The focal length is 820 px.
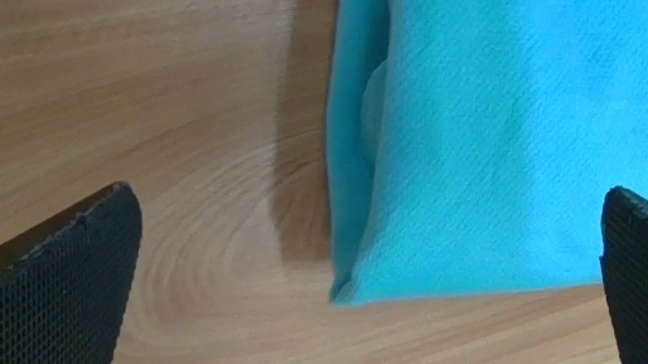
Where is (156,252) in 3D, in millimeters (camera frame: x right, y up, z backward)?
(-39, -16, -199)

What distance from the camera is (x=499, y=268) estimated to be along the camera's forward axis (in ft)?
0.667

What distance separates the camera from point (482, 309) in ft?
0.804

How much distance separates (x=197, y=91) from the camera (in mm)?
191

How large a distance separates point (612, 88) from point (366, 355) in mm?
99

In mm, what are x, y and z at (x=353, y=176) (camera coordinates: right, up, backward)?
(8, 2, -212)

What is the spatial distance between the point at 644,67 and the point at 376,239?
82mm

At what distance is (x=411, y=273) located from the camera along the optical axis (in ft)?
0.661

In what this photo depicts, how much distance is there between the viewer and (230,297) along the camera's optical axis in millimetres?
210

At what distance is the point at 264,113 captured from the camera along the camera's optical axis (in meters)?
0.199

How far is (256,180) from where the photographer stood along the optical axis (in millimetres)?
204

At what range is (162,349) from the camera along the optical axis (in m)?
0.206

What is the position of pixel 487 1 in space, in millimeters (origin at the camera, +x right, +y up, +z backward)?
(37, 41, -182)

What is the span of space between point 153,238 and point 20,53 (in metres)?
0.052

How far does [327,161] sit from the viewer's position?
21.0cm

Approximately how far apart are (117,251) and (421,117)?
0.078m

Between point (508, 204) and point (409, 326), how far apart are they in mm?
56
